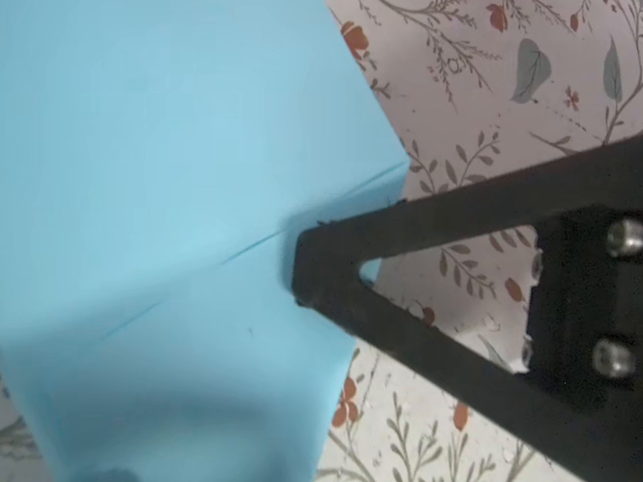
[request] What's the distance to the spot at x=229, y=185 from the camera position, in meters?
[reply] Its depth is about 0.111 meters.
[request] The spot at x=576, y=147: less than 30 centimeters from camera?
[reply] Yes.
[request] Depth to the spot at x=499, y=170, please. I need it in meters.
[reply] Around 0.193 meters.
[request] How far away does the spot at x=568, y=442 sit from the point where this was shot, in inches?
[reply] The camera is 3.7 inches from the spot at x=568, y=442.
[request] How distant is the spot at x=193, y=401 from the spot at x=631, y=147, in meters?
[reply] It comes to 0.099 meters.
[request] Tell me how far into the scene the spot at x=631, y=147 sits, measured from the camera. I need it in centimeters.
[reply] 9.4 centimeters or so.
